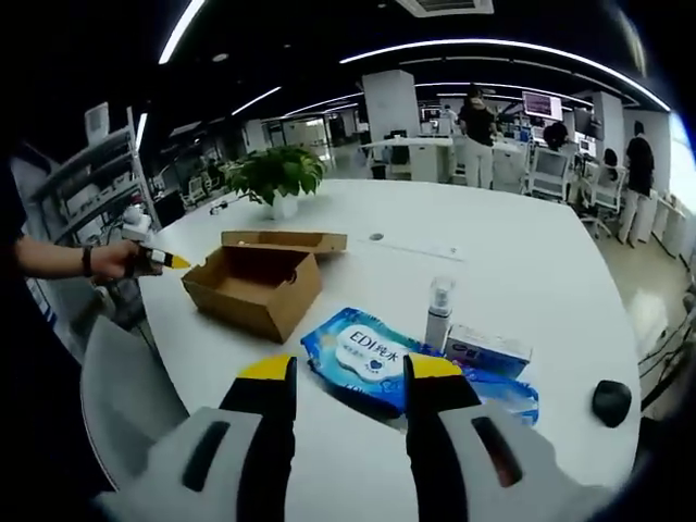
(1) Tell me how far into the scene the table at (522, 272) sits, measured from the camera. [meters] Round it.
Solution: approx. 0.40 m
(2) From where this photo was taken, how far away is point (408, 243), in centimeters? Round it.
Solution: approx. 57 cm
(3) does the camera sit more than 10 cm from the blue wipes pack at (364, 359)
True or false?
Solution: true
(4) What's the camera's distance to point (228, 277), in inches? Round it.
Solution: approx. 22 in
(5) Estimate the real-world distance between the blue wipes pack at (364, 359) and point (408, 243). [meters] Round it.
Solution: approx. 0.37 m
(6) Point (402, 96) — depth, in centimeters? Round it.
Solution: approx. 442 cm
